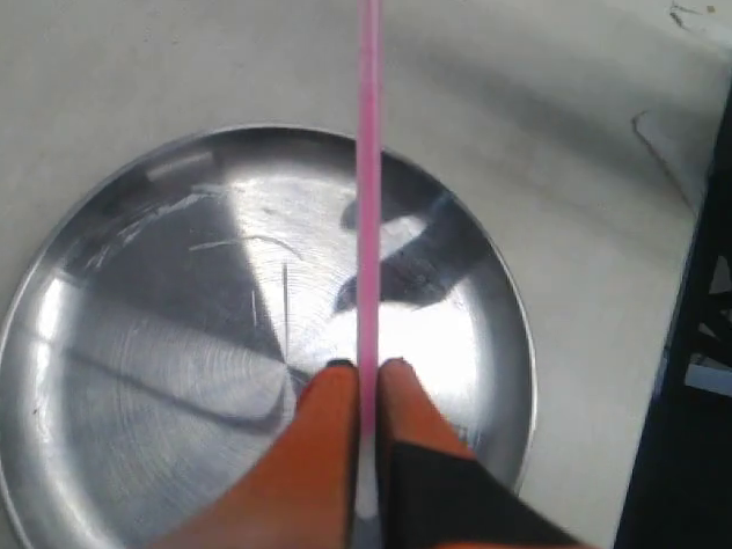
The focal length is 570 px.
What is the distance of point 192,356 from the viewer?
28.2 cm

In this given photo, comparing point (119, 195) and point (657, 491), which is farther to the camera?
point (657, 491)

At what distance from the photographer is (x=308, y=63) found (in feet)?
1.090

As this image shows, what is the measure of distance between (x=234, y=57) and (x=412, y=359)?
0.198m

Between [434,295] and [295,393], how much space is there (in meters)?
0.090

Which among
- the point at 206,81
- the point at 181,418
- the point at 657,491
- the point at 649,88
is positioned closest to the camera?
the point at 181,418

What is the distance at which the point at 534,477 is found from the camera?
30.3cm

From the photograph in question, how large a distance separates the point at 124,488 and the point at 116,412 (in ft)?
0.109

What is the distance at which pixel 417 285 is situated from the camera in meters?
0.311

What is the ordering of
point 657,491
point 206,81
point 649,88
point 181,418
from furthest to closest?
point 657,491, point 649,88, point 206,81, point 181,418

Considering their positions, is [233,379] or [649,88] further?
[649,88]

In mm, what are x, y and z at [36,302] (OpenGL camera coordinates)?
(-154, -13, -269)

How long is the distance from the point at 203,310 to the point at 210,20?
17.1 centimetres

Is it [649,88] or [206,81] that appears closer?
[206,81]

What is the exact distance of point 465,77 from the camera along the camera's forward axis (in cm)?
35.0

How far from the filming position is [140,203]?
286mm

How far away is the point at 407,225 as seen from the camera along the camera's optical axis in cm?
31.5

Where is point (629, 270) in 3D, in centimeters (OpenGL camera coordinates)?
(15.6, 0.3, -34.0)

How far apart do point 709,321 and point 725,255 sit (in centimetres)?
6.5

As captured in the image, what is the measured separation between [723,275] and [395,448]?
395mm

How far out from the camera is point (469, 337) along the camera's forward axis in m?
0.310

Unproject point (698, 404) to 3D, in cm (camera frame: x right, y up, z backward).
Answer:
(26.8, -10.4, -46.9)

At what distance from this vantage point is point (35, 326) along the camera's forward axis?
267 millimetres
